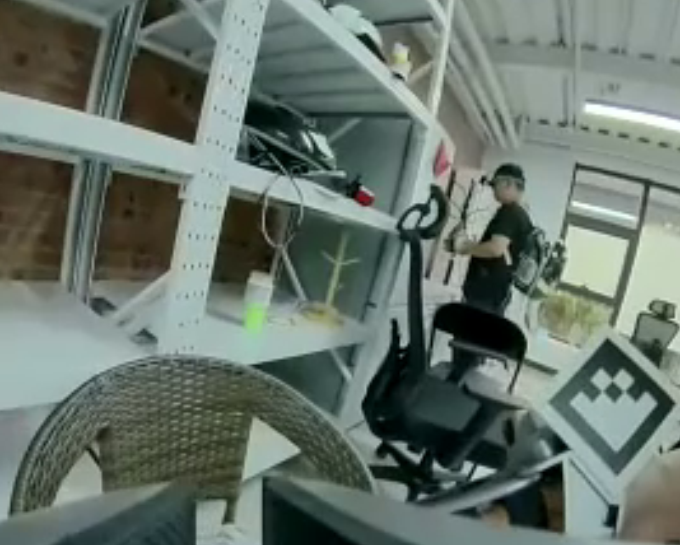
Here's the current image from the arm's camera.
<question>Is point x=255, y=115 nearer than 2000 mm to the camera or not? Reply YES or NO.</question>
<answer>YES</answer>
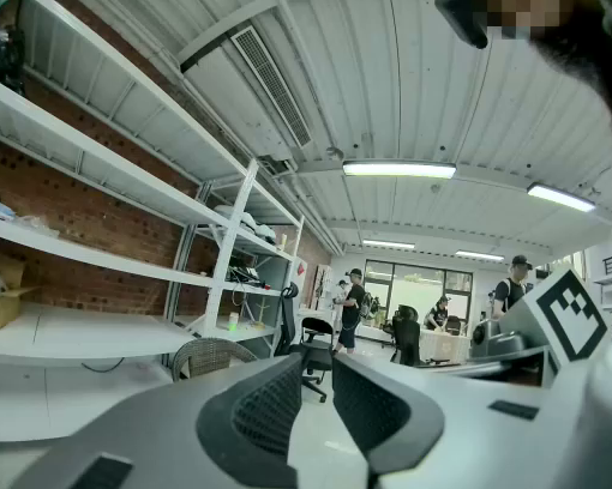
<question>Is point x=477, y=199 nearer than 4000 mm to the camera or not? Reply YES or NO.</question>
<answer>YES</answer>
